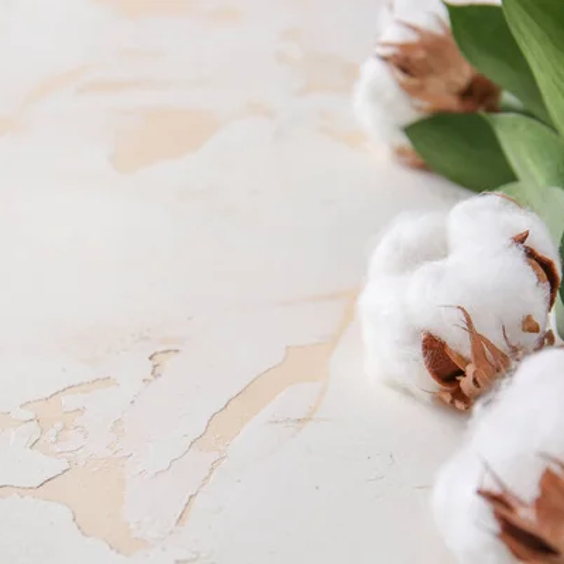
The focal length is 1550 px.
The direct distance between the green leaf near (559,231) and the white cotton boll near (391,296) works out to 1.7 inches.
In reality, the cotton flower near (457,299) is 2.1 inches wide.
